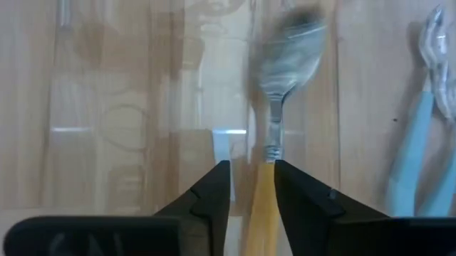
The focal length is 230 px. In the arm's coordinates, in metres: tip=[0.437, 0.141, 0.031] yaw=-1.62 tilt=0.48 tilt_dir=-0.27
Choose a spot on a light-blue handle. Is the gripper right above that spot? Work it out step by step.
Light-blue handle: at (402, 184)
Spot straight below the gripper: (241, 165)
Error right in the picture ≈ 0.107 m
Error up in the picture ≈ -0.014 m
Picture right, in the arm's axes = (cos(yaw), sin(yaw)) = (cos(-1.62), sin(-1.62)) = (-0.049, -0.999)
Picture up, in the arm's axes = (-sin(yaw), cos(yaw)) = (0.999, -0.049)
Move = error right * picture right + error up * picture up = 0.107 * (-0.049, -0.999) + (-0.014) * (0.999, -0.049) = (-0.019, -0.106) m
New position = tip + move = (0.437, 0.141) + (-0.019, -0.106) = (0.418, 0.035) m
Distance to move = sqrt((-0.019)^2 + (-0.106)^2) = 0.108 m
Lined up (within 0.02 m)? 0.108 >= 0.02, so no
